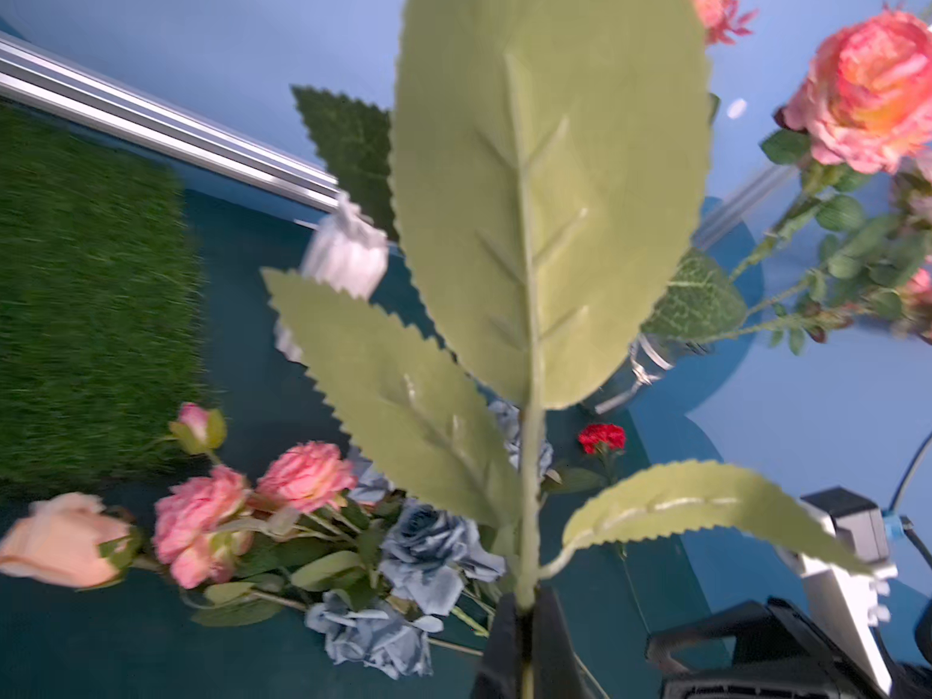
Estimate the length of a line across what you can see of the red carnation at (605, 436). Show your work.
Physical size ~ 6.8 cm
Edge pixels: (579, 441), (624, 434)
Apparent size = sqrt((624 - 579)**2 + (441 - 434)**2) = 46 px
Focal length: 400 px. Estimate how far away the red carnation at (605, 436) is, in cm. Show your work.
Distance = focal length * physical size / apparent size = 400 * 6.8 / 46 = 59.1 cm
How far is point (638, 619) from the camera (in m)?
0.532
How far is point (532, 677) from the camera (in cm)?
8.0
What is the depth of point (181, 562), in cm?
24.7
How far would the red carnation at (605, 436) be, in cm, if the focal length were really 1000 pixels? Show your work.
Distance = focal length * physical size / apparent size = 1000 * 6.8 / 46 = 147.8 cm
